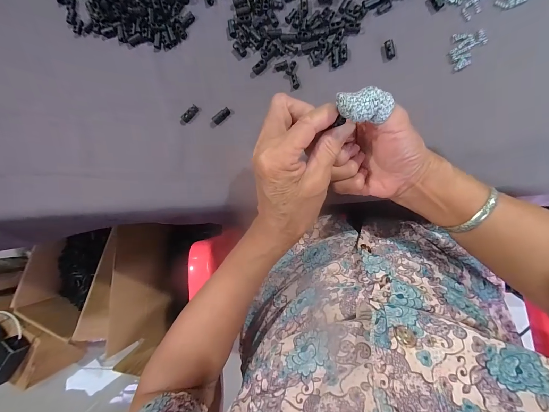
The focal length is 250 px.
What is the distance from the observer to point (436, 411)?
152mm

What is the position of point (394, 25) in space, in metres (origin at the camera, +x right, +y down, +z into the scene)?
(0.139, -0.209, 0.295)

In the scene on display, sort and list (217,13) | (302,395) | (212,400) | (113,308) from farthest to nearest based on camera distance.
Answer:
(113,308)
(217,13)
(212,400)
(302,395)

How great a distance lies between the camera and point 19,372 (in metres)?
0.722

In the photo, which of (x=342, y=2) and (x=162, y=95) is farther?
(x=162, y=95)

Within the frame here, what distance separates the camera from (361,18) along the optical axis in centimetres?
29.9

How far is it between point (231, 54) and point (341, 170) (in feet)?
0.710

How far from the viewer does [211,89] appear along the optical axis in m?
0.328

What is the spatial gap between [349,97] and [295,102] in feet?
0.139

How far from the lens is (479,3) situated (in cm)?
28.2

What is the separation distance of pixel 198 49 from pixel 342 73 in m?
0.189

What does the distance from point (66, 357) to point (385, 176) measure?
42.54 inches

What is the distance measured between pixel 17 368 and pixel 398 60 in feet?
3.781

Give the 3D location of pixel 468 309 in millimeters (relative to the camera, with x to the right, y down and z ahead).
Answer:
(177, 94, 232)

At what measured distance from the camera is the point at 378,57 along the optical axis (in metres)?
0.296

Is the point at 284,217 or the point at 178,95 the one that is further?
the point at 178,95

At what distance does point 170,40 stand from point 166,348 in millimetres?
372

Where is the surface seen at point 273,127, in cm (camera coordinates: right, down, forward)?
(0.0, -6.3, 20.5)

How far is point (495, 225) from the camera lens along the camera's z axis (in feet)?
0.751

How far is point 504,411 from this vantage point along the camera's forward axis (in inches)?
5.75

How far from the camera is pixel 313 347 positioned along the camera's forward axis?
0.193 m

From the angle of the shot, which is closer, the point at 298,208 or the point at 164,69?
the point at 298,208

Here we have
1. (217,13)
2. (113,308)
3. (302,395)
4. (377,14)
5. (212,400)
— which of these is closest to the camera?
(302,395)
